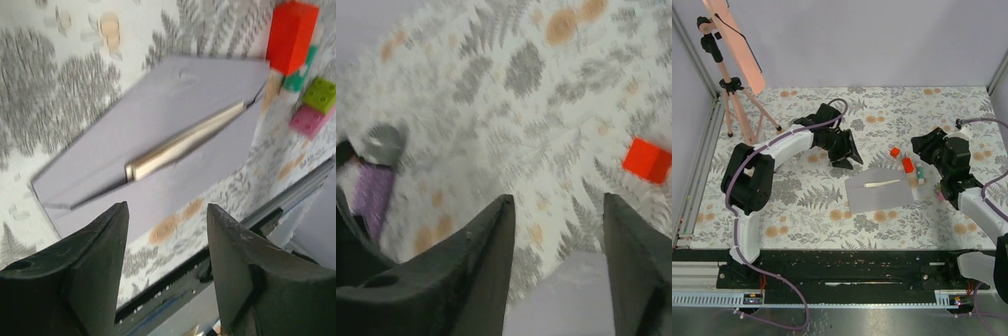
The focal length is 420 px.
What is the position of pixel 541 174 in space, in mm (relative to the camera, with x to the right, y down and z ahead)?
(35, 6, 386)

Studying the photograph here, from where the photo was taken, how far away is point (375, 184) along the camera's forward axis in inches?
22.08

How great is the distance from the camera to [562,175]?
1.209 ft

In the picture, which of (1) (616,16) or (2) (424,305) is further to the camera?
(1) (616,16)

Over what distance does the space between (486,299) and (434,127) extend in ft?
1.511

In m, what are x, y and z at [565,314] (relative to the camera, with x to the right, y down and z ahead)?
(0.050, 0.116, 0.334)

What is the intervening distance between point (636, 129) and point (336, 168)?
0.244 meters

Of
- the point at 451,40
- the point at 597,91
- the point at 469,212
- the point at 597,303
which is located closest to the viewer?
the point at 597,303

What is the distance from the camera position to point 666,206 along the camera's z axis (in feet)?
0.945

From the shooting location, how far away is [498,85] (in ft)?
1.524

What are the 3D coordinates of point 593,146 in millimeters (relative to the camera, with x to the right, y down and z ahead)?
(76, -18, 347)

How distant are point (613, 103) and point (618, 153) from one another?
45mm

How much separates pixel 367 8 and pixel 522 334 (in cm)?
53.8

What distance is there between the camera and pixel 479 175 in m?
0.456

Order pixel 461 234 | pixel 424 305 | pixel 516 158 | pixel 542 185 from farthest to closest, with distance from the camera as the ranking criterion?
pixel 516 158 → pixel 542 185 → pixel 461 234 → pixel 424 305

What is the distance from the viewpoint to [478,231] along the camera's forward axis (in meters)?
0.108

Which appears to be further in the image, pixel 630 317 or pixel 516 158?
pixel 516 158

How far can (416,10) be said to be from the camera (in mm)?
659

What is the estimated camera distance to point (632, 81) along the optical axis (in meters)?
0.330

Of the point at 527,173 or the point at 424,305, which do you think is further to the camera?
the point at 527,173

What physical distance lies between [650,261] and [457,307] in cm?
3.9

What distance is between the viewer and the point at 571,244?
0.344 meters

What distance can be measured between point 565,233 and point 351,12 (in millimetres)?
526
